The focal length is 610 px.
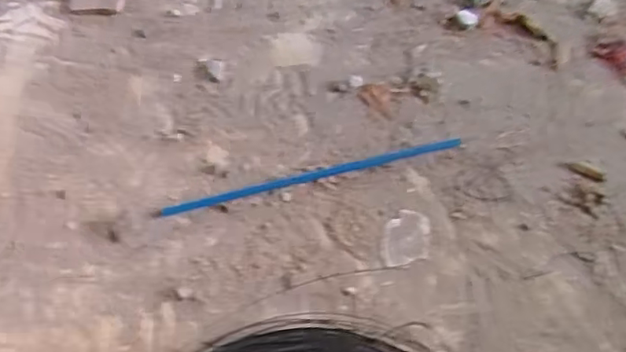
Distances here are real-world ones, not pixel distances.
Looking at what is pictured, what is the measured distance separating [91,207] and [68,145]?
7.8 centimetres

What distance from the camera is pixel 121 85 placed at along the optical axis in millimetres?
599

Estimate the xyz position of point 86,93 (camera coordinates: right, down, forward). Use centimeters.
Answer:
(-21.9, -8.0, 58.9)

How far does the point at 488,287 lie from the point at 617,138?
0.658 feet

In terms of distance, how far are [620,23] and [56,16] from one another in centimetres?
59.6

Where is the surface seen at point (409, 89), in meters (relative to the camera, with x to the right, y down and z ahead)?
(0.092, -0.082, 0.584)

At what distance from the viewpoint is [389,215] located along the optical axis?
499 mm

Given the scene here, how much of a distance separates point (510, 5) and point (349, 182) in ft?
0.98

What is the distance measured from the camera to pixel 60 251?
1.584 feet

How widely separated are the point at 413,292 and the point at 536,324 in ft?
0.29

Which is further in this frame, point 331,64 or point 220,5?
point 220,5

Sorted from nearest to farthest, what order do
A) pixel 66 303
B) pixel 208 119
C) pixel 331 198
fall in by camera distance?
pixel 66 303 < pixel 331 198 < pixel 208 119

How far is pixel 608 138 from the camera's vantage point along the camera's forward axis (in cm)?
54.4

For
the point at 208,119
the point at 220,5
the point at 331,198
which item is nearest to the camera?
the point at 331,198

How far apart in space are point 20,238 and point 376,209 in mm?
290

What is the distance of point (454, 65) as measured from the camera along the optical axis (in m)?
0.61

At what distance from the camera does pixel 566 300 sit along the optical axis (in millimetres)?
449

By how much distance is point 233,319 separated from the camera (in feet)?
1.45

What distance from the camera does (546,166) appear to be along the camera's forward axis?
0.52m

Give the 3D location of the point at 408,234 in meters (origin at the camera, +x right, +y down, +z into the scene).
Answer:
(0.076, 0.047, 0.487)

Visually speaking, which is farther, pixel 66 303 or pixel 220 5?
pixel 220 5

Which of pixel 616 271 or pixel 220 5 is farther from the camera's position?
pixel 220 5

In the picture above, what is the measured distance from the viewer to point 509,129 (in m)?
0.55
